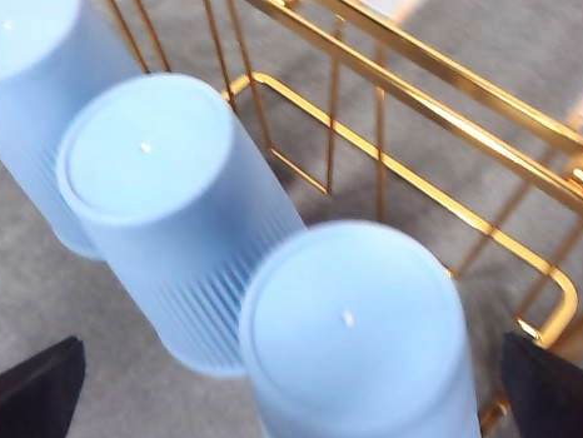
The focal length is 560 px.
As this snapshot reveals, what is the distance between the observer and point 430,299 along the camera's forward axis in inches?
5.57

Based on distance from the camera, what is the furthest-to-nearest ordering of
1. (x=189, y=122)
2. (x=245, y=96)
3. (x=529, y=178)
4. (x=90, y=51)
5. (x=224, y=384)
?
1. (x=245, y=96)
2. (x=224, y=384)
3. (x=90, y=51)
4. (x=189, y=122)
5. (x=529, y=178)

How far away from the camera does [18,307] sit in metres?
0.315

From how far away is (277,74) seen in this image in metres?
0.363

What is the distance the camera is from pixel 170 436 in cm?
27.5

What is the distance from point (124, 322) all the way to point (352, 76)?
0.654 feet

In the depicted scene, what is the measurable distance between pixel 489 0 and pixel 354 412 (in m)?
0.319

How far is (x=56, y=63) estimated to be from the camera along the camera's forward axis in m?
0.195

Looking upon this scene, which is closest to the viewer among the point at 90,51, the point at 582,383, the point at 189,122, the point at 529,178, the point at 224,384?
the point at 582,383

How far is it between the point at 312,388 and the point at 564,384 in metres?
0.058

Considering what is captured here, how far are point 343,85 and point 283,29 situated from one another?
0.064m

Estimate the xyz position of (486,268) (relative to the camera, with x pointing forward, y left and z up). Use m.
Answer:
(0.290, -0.100, -0.025)

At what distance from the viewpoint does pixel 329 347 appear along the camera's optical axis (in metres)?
0.139

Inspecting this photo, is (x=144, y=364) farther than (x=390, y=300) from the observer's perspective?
Yes

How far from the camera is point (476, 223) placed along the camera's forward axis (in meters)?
0.300

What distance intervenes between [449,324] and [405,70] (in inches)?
9.66

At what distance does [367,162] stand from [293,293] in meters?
0.191

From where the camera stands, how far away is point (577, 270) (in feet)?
0.934

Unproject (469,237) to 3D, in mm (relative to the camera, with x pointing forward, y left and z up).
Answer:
(299, -94, -10)

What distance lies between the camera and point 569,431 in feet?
0.315

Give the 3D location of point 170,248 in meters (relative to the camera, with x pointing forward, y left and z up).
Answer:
(0.166, 0.036, -0.009)

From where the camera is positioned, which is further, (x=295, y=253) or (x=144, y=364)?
(x=144, y=364)

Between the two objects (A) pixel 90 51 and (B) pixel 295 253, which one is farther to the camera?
(A) pixel 90 51
